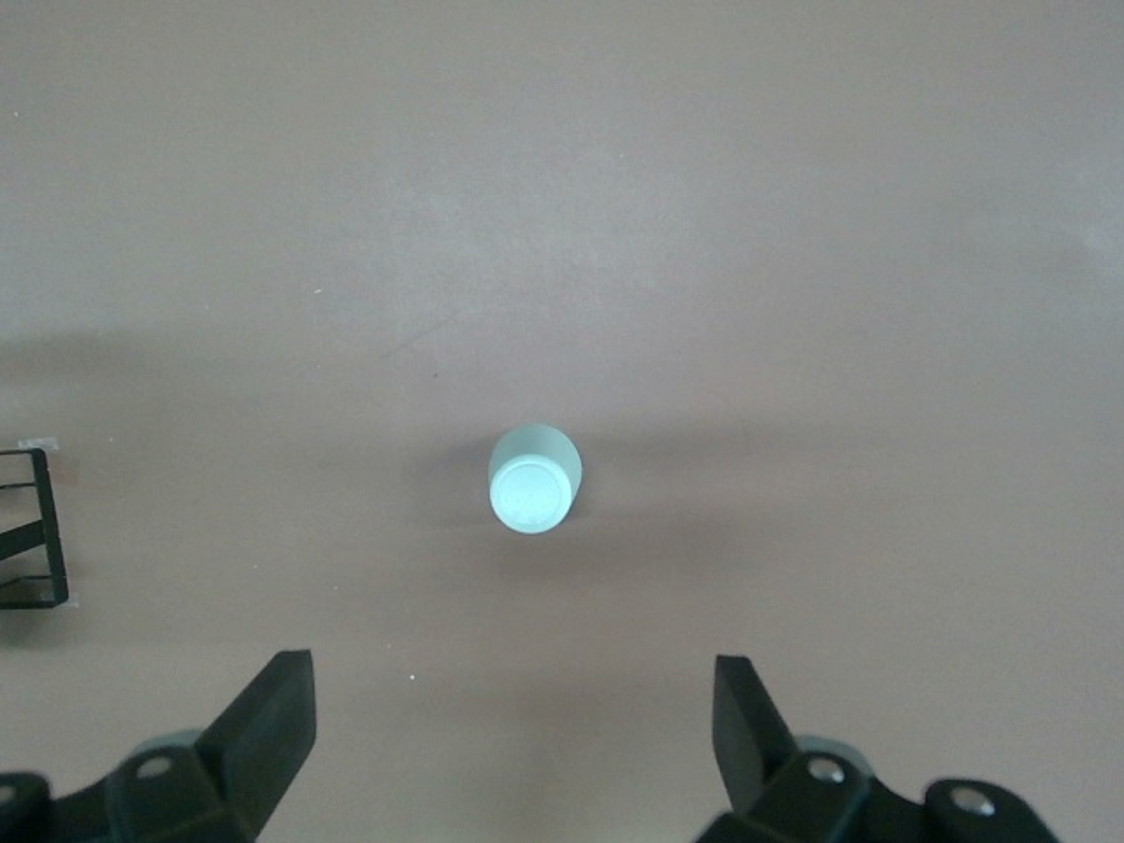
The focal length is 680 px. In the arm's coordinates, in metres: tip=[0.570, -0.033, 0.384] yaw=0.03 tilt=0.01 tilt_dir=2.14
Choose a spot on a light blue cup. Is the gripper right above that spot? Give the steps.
Light blue cup: pixel (536, 461)
Where the gripper would land: (547, 462)
Offset right in the picture ≈ -0.008 m
Offset up in the picture ≈ 0.001 m
Picture right, in the arm's axes = (cos(yaw), sin(yaw)) = (cos(0.03), sin(0.03)) = (1.000, 0.030)
Picture up, in the arm's axes = (-sin(yaw), cos(yaw)) = (-0.030, 1.000)
Move = offset right * picture right + offset up * picture up = -0.008 * (1.000, 0.030) + 0.001 * (-0.030, 1.000) = (-0.008, 0.001) m
New position = tip + move = (0.570, -0.033) + (-0.008, 0.001) = (0.562, -0.032) m
Length of the move = sqrt((-0.008)^2 + 0.001^2) = 0.008 m
Lined up (within 0.02 m)? 0.008 < 0.02, so yes
